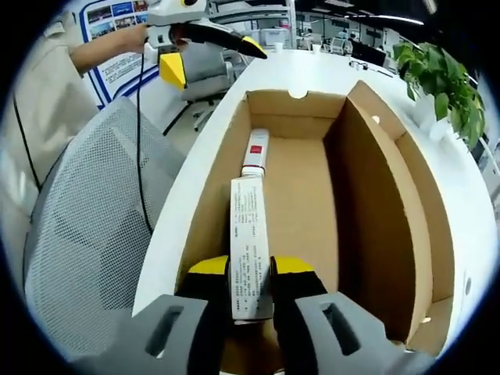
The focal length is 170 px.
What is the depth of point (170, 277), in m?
0.16
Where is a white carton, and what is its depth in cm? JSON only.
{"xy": [251, 293], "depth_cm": 8.8}
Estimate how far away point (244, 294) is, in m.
0.09
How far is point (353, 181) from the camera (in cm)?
17.2
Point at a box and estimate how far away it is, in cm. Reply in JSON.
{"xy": [355, 207], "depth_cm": 16.1}
